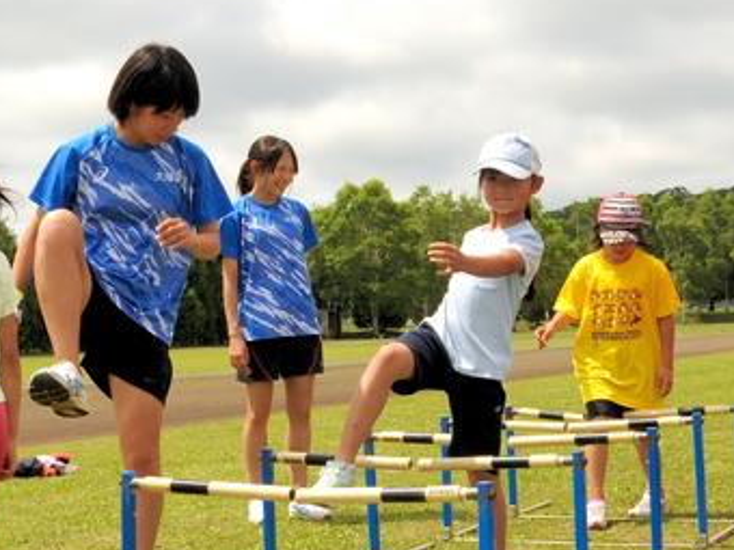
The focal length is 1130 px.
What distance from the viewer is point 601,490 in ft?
24.3

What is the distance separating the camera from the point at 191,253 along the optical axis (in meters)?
4.80

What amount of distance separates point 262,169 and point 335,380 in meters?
18.3

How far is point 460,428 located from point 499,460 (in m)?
0.63

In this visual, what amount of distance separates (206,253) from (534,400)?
14.5 meters

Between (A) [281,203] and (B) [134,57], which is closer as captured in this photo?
(B) [134,57]

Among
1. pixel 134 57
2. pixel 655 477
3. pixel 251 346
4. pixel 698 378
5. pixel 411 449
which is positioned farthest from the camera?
pixel 698 378

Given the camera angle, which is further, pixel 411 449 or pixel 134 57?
pixel 411 449

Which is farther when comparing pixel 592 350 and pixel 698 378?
pixel 698 378

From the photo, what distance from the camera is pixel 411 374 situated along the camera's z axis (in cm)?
498

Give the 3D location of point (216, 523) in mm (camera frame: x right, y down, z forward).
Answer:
(-971, 1605, 7270)

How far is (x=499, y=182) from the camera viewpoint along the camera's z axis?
16.9 ft

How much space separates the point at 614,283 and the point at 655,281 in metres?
0.26

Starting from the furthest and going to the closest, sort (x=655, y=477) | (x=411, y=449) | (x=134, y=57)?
(x=411, y=449)
(x=655, y=477)
(x=134, y=57)

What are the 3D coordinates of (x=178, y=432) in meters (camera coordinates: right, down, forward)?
(-2.35, 1.96, 13.95)

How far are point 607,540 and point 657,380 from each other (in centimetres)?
131

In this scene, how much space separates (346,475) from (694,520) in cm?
365

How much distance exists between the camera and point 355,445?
4.74m

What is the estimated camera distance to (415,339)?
504 centimetres

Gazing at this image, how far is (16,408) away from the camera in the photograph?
3898 mm

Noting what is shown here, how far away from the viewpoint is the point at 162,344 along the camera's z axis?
15.4 ft

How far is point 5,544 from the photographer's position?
652 centimetres

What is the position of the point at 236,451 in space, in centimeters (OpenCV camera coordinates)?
(-132, 178, 1134)
